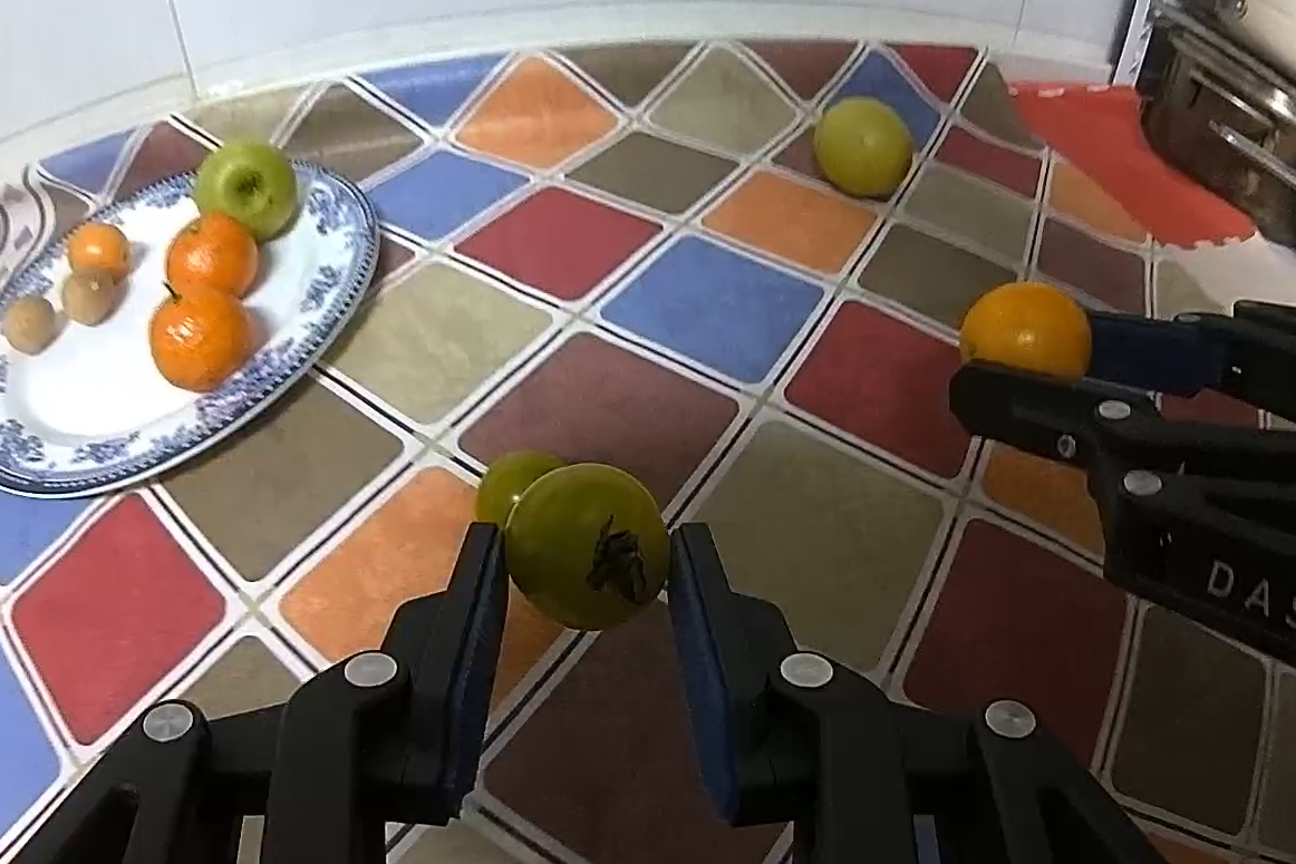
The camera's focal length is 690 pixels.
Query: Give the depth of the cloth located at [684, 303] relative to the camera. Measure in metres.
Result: The camera is 0.263 m from the cloth located at [684, 303].
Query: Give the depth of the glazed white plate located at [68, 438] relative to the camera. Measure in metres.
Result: The camera is 0.207 m from the glazed white plate located at [68, 438].
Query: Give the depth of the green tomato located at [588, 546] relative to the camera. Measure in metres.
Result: The camera is 0.105 m from the green tomato located at [588, 546].
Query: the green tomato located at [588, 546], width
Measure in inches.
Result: I'd say 1.1 in.
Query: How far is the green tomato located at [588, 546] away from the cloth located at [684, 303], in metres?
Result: ~0.171 m
